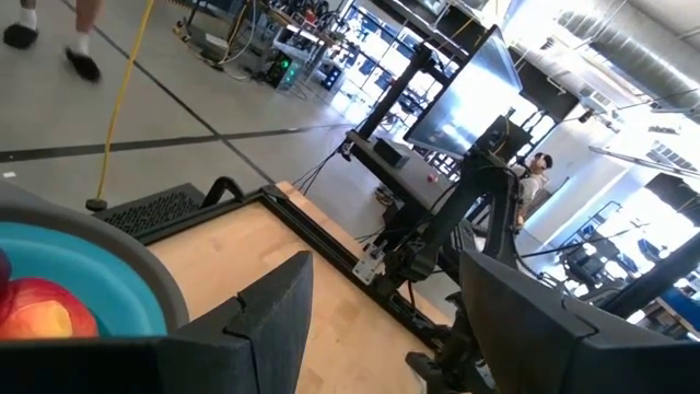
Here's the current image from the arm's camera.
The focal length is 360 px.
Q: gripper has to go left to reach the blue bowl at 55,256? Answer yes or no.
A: yes
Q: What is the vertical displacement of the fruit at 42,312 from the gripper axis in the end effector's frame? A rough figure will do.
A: 8 cm down
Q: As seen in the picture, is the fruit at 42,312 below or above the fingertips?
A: below
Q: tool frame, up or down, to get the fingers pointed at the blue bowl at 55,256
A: down
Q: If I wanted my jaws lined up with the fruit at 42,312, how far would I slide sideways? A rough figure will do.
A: 20 cm to the left
